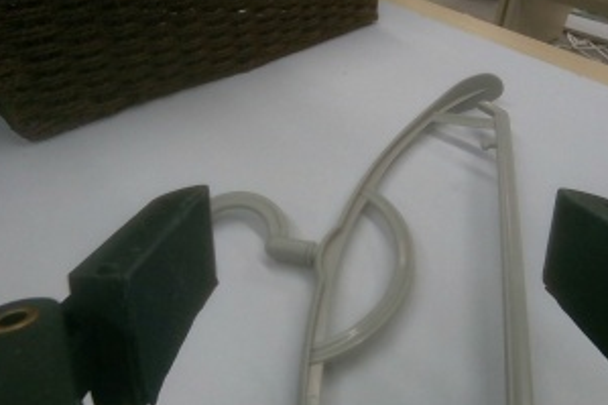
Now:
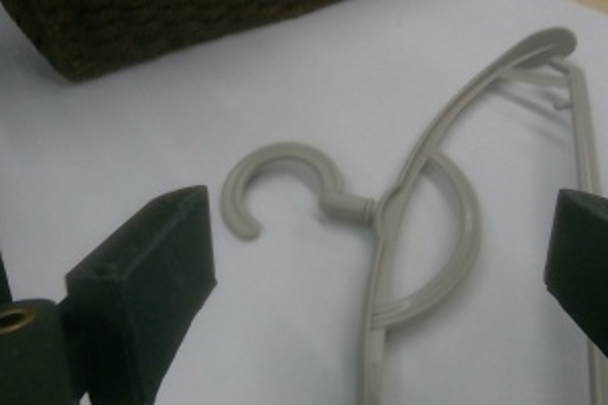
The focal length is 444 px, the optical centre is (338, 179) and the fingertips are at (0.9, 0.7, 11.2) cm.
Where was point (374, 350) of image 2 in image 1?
[313, 384]
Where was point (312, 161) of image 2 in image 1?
[259, 209]
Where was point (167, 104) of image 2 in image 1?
[123, 159]
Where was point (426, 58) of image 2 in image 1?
[369, 105]
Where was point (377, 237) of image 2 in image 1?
[317, 277]
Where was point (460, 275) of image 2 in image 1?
[394, 308]
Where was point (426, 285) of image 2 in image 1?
[363, 319]
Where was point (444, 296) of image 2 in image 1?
[379, 328]
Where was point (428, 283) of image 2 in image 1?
[365, 317]
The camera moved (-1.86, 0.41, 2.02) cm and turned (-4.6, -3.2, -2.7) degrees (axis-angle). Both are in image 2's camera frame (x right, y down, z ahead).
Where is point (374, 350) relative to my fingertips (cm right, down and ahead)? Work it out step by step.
In image 1: (313, 384)
Lens distortion: small
Corrected for the turn = (313, 384) rotated by (4.6, 3.2, 2.7) degrees = (330, 341)
Parallax in x = 330 − 374 = -44 px
Pixels from centre = 330 − 338 = -8 px
Depth = (focal length × move right − pixels from centre × move ahead) / parallax = (444 × (-1.86) − (-8) × 2.02) / (-44) = (-825.84 − (-16.16)) / (-44) = -809.68 / (-44) = 18.4 cm
Right of the camera = (x − centre x) × depth / focal length = (374 − 338) × 18.4 / 444 = 1.5 cm
Down from the camera = (y − centre y) × depth / focal length = (350 − 179) × 18.4 / 444 = 7.1 cm
Offset = (right, down, depth) − fingertips = (1.5, 7.1, 18.4) − (0.9, 0.7, 11.2) = (0.6, 6.4, 7.2) cm
Between the fingers? no
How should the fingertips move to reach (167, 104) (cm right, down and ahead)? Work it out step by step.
In image 1: (123, 159)
Lens distortion: small, but the shift is too small to rely on once the turn is undone
Depth by eye ≈ 29.8 cm
Right of the camera = (x − centre x) × depth / focal length = (167 − 338) × 29.8 / 444 = -11.5 cm
Down from the camera = (y − centre y) × depth / focal length = (104 − 179) × 29.8 / 444 = -5.0 cm
Offset = (right, down, depth) − fingertips = (-11.5, -5.0, 29.8) − (0.9, 0.7, 11.2) = (-12.4, -5.7, 18.6) cm
Between the fingers? no
